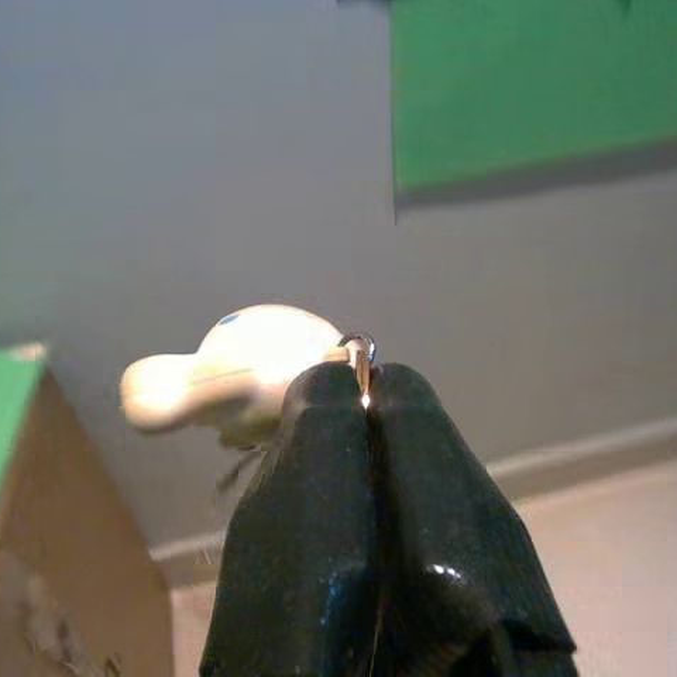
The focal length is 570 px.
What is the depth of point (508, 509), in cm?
6.3
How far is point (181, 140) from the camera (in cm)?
50.5
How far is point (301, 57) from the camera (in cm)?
48.2
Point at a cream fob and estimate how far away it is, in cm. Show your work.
Position in the image: (224, 378)
Edges: (141, 430), (338, 331)
Span in the image = √((338 - 141)² + (430 - 331)²) = 220 px
Actual span ≈ 4.2 cm
Distance from the camera = focal length · actual span / span in the image = 570 · 4.2 / 220 = 10.9 cm
